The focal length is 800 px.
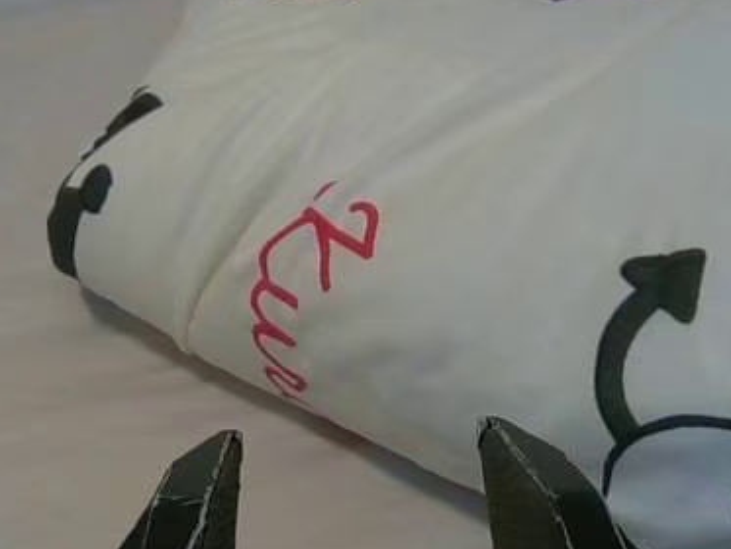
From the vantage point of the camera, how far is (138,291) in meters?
0.285

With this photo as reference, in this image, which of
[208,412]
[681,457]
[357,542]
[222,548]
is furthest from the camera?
[208,412]

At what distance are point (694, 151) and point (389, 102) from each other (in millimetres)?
89

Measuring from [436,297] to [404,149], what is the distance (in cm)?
5.1

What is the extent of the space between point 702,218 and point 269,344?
125 millimetres

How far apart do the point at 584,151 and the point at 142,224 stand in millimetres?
148

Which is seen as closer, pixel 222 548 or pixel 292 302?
pixel 222 548

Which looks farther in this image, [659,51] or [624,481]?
[659,51]

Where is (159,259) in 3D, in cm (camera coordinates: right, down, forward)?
(-7.1, -0.5, 27.2)

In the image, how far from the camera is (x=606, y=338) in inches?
7.26

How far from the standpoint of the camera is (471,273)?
8.11 inches

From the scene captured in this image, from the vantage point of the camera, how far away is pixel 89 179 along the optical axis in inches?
11.47

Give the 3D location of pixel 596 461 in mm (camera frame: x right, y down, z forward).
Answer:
(52, 42, 183)

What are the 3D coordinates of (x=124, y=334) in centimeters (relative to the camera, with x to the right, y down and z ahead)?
(-10.7, 2.6, 34.5)

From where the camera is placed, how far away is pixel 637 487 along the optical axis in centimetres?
17.9

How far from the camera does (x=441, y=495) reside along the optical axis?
245 millimetres

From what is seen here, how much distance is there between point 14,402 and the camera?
1.083 ft

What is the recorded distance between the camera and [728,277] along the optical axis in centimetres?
18.1

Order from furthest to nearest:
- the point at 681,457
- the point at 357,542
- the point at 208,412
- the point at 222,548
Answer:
the point at 208,412
the point at 357,542
the point at 681,457
the point at 222,548

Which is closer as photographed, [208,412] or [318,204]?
[318,204]

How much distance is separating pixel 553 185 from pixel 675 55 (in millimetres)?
64

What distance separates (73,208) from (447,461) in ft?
0.564

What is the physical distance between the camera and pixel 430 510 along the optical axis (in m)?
0.241
